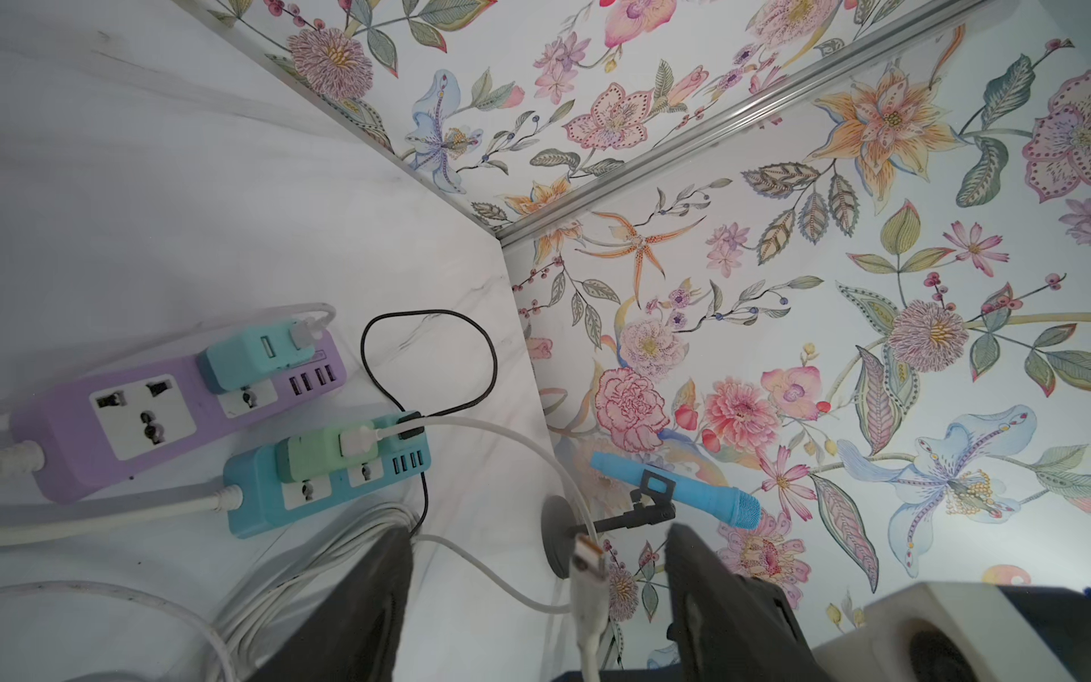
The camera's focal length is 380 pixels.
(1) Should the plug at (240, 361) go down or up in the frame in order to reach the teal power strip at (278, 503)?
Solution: down
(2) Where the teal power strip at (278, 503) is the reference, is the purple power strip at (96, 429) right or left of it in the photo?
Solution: left
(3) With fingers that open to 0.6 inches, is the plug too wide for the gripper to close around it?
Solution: yes
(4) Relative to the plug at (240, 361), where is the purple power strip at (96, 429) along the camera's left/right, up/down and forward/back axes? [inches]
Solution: left: 1.6 inches; down: 1.1 inches; back: 1.3 inches
